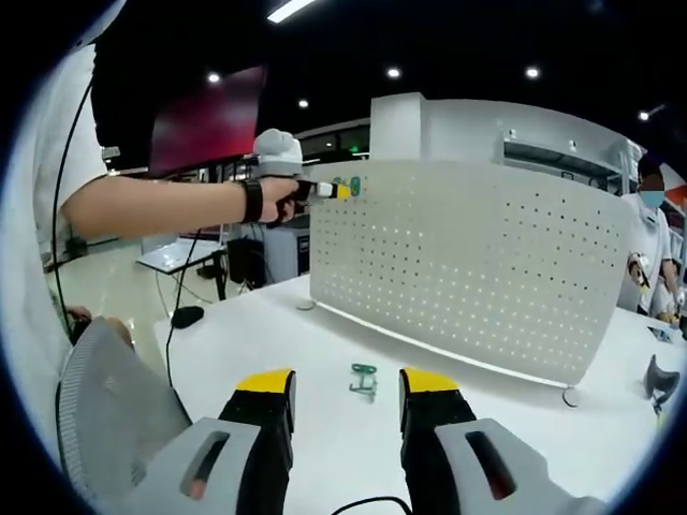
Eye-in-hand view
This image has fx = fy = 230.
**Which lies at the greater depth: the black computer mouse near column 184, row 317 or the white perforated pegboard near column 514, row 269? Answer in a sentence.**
That would be the black computer mouse.

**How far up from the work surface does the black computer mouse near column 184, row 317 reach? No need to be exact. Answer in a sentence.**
It stands 3 centimetres high.

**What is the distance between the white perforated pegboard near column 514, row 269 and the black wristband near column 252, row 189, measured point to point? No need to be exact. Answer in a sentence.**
It's about 42 centimetres.

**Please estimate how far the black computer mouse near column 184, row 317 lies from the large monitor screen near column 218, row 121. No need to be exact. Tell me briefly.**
62 centimetres

